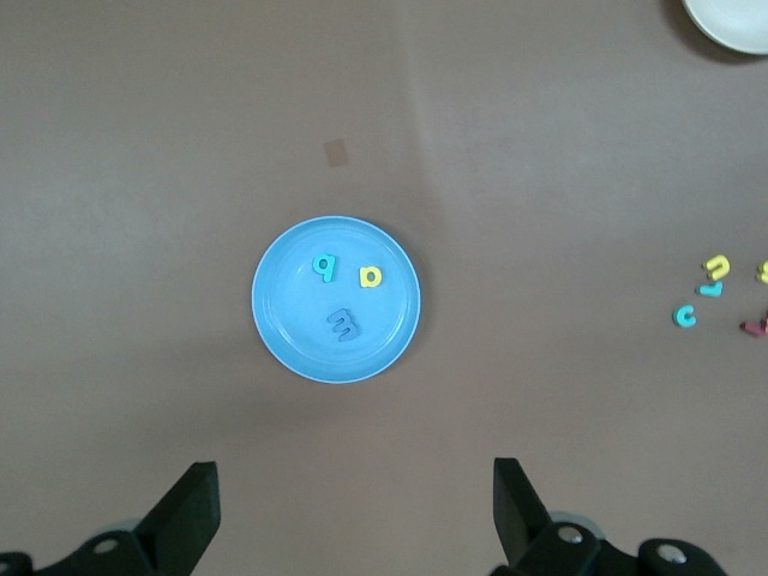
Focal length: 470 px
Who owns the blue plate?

The photo can't show who owns the blue plate.

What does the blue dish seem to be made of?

It seems to be made of plastic.

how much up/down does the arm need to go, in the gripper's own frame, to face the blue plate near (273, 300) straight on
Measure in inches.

0.7 inches up

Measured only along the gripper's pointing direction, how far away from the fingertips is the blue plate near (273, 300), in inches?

approximately 15.6 inches

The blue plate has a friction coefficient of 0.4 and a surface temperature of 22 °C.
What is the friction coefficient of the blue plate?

It is 0.4.

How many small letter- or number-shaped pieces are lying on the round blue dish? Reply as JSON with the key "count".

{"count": 3}

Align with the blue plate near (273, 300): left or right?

left

